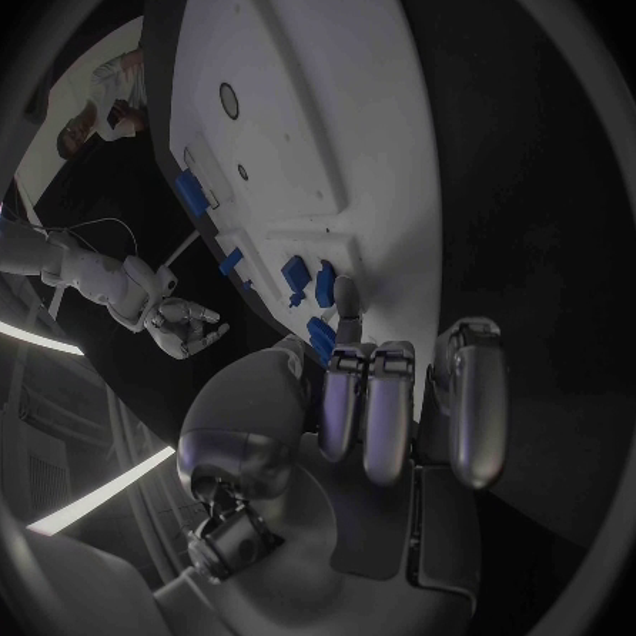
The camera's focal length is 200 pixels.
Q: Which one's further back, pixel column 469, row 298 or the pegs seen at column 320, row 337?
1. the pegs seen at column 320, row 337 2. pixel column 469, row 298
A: 1
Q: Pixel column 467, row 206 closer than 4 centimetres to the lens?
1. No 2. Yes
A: 1
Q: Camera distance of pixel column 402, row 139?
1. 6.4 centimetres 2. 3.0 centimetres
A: 1
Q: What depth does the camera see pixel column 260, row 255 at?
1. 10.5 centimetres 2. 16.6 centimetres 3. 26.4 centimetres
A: 3
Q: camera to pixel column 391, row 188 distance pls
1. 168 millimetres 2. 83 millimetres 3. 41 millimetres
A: 2
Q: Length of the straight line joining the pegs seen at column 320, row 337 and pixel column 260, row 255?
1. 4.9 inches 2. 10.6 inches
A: 1
